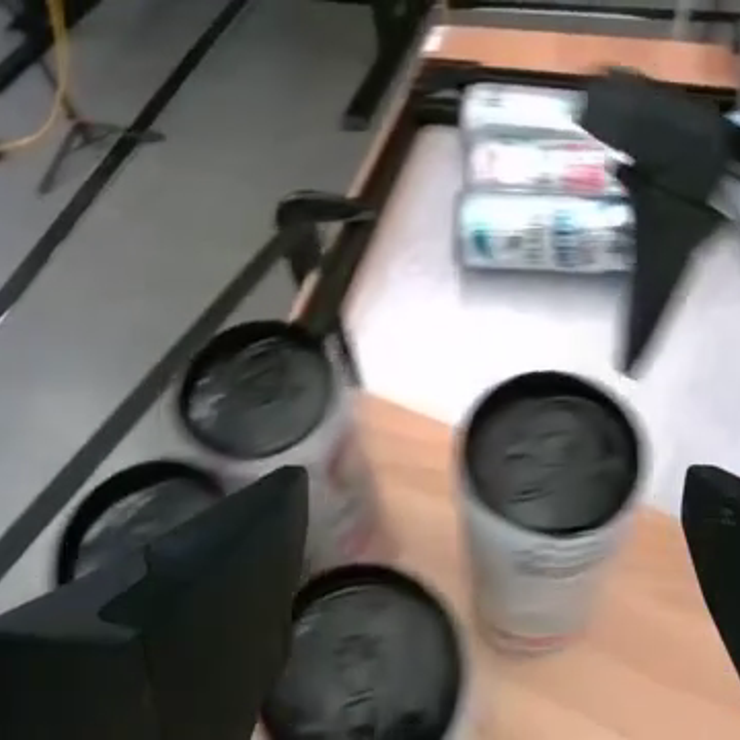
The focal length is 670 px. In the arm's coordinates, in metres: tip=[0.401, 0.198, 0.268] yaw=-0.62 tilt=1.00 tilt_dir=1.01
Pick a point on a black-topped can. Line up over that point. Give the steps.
Black-topped can: at (375, 679)
Spot straight below the gripper: below the picture
Gap right in the picture ≈ -0.030 m
Gap up in the picture ≈ -0.012 m (measured in the arm's xy plane; from this camera angle, the point appears above the landing spot)
Picture right, in the arm's axes = (cos(yaw), sin(yaw)) = (cos(-0.62), sin(-0.62)) = (0.814, -0.581)
Picture up, in the arm's axes = (-sin(yaw), cos(yaw)) = (0.581, 0.814)
Move = gap right · picture right + gap up · picture up = -0.030 · (0.814, -0.581) + (-0.012) · (0.581, 0.814) = (-0.031, 0.008) m
Goal = tip + move = (0.401, 0.198) + (-0.031, 0.008) = (0.370, 0.206) m
Length of the move = √((-0.031)² + 0.008²) = 0.032 m
Lined up to begin with (within 0.02 m)? 0.032 ≥ 0.02, so no
